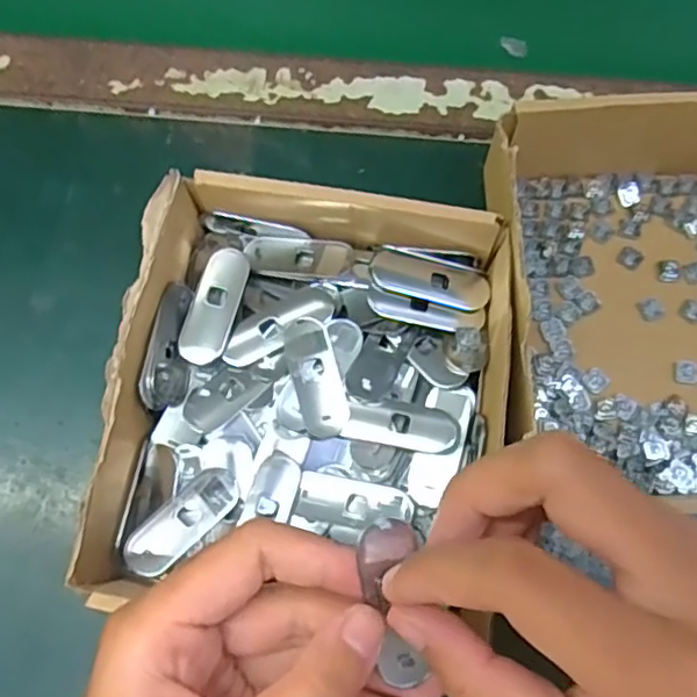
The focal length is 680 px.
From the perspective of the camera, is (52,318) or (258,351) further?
(52,318)

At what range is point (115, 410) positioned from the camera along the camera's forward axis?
24.4 centimetres

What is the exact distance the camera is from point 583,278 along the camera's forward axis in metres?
0.31

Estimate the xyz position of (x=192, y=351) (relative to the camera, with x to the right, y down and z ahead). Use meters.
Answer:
(-0.064, 0.001, 0.279)

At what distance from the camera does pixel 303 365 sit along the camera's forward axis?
0.28 meters

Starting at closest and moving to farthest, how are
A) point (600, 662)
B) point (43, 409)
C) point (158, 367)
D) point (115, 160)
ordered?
point (600, 662) → point (158, 367) → point (43, 409) → point (115, 160)

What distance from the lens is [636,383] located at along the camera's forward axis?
0.979ft

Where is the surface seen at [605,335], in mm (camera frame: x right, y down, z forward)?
(116, -6, 305)

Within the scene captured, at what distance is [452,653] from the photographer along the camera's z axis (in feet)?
0.58

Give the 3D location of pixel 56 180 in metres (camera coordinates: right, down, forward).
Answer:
(-0.141, -0.081, 0.327)

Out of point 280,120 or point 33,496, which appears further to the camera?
point 280,120

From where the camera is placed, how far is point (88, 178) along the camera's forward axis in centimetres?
32.6

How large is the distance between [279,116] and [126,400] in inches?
6.58

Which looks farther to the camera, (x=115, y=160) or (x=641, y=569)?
(x=115, y=160)

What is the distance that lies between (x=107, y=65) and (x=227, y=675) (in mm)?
293

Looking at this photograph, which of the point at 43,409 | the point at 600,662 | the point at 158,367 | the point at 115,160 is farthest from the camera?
the point at 115,160

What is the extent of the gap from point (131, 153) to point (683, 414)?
28.1cm

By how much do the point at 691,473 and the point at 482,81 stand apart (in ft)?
0.69

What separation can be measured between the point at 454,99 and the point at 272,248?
0.13 metres

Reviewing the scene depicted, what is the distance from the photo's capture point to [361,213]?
0.898 feet

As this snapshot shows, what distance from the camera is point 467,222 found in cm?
26.6

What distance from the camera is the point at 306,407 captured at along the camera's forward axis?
0.885 feet

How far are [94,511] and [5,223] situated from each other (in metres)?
0.16
